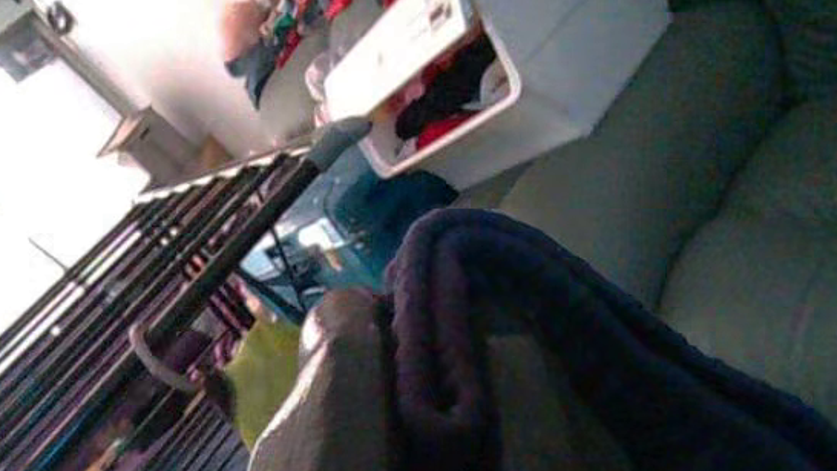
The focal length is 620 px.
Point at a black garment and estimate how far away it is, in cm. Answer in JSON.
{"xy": [452, 89], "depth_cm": 88.5}
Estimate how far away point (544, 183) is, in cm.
77.1
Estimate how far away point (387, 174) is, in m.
0.956
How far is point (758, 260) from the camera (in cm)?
61.4
